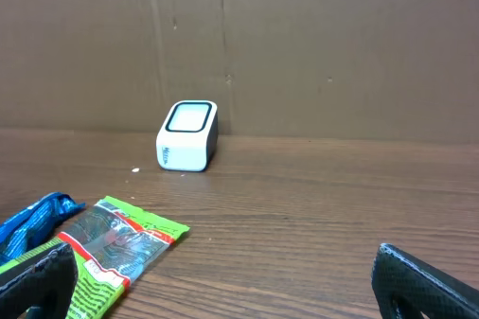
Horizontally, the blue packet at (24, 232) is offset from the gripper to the left.
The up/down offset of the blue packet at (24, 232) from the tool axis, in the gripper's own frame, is 16.5 cm down.
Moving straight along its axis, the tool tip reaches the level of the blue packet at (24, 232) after 20.7 cm.
